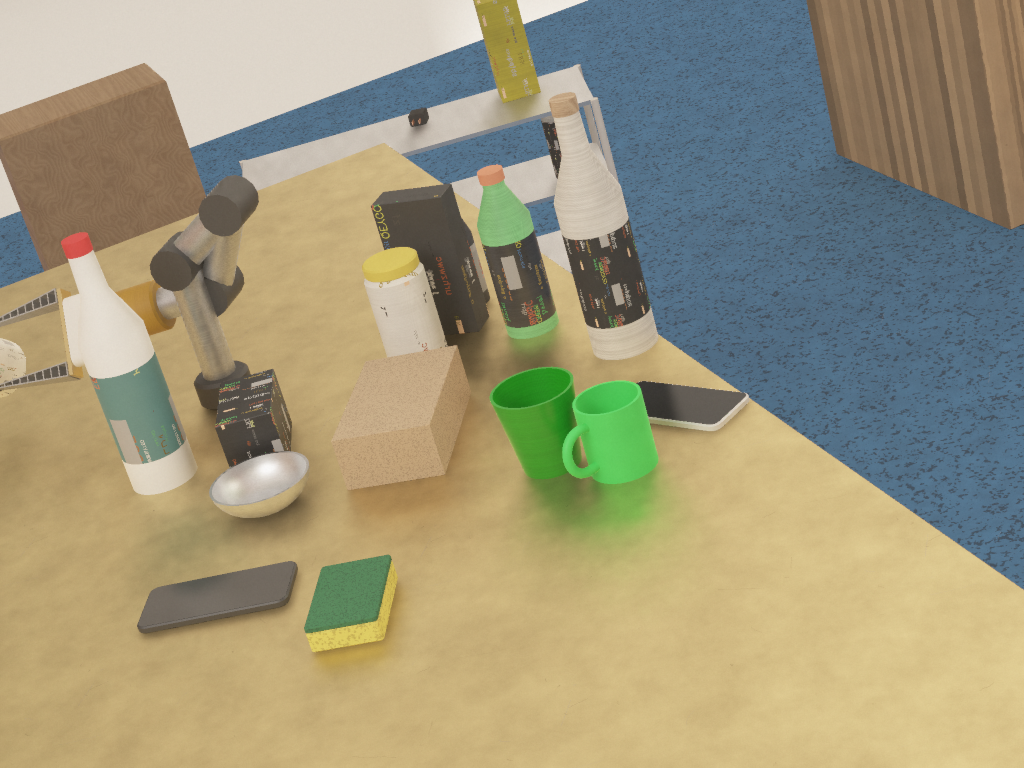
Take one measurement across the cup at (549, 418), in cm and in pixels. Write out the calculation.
Real size ≈ 7.1 cm
Opposite edges: (509, 438), (572, 408)
Size in pixels = √((572 − 509)² + (438 − 408)²) = 70 px
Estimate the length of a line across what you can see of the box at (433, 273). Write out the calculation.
Real size ≈ 18.4 cm
Opposite edges: (409, 189), (451, 333)
Size in pixels = √((451 − 409)² + (333 − 189)²) = 150 px
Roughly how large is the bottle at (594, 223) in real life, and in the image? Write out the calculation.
Real size ≈ 30.7 cm
Opposite edges: (561, 93), (628, 357)
Size in pixels = √((628 − 561)² + (357 − 93)²) = 272 px
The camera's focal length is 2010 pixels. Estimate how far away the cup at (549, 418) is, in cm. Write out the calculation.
Distance = focal length × real size ÷ size in pixels = 2010 × 7.1 ÷ 70 = 203.9 cm
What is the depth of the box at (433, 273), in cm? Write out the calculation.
Distance = focal length × real size ÷ size in pixels = 2010 × 18.4 ÷ 150 = 246.6 cm
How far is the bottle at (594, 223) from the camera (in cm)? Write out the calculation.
Distance = focal length × real size ÷ size in pixels = 2010 × 30.7 ÷ 272 = 226.9 cm
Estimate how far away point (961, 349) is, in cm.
403.8
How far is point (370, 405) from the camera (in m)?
2.169
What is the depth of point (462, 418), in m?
2.223
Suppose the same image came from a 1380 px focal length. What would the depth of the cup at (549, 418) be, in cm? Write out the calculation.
Distance = focal length × real size ÷ size in pixels = 1380 × 7.1 ÷ 70 = 140.0 cm
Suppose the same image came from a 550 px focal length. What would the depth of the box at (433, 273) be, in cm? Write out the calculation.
Distance = focal length × real size ÷ size in pixels = 550 × 18.4 ÷ 150 = 67.5 cm
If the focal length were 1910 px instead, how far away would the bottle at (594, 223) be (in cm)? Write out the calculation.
Distance = focal length × real size ÷ size in pixels = 1910 × 30.7 ÷ 272 = 215.6 cm
